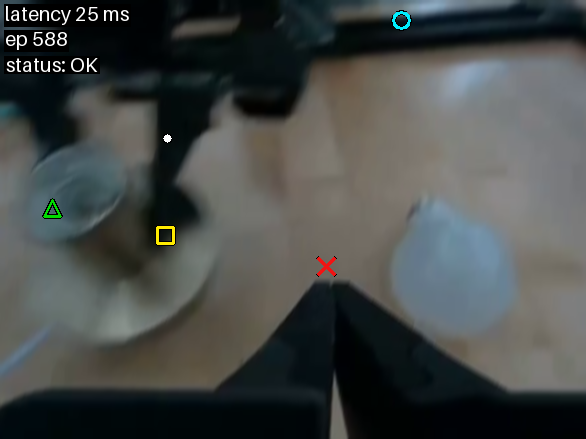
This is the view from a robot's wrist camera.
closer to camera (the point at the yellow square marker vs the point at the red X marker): point at the yellow square marker
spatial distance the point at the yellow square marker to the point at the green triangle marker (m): 0.059
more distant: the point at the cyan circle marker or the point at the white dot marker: point at the cyan circle marker
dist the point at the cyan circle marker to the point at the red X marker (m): 0.414
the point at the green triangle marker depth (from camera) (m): 0.190
